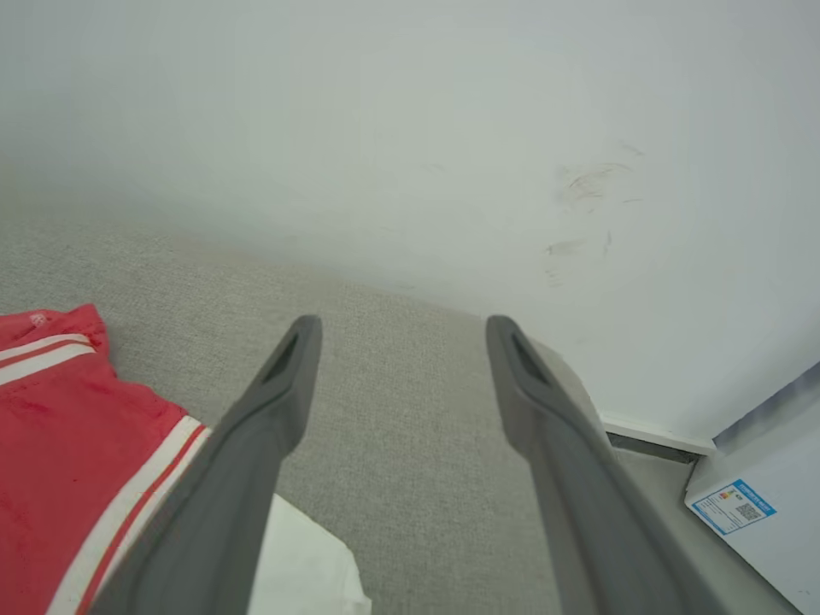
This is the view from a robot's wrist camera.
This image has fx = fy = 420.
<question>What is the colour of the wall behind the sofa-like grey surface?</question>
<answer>The wall is white.</answer>
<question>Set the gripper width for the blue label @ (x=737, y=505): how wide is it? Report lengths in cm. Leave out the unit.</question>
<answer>10.8</answer>
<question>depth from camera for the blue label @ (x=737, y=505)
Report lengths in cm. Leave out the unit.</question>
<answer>71.3</answer>
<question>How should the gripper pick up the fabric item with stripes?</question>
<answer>Pinch a fold gently and lift slowly.</answer>
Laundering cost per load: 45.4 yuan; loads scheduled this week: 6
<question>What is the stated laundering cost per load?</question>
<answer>45.4 yuan</answer>
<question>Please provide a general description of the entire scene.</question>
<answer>A red garment with white stripes and a white piece of fabric lie on a grey textile surface, with two grey gripper fingers extending over it. Behind the surface is a pale wall with some scuff marks. At the lower right stands a white object bearing a blue and white label.</answer>
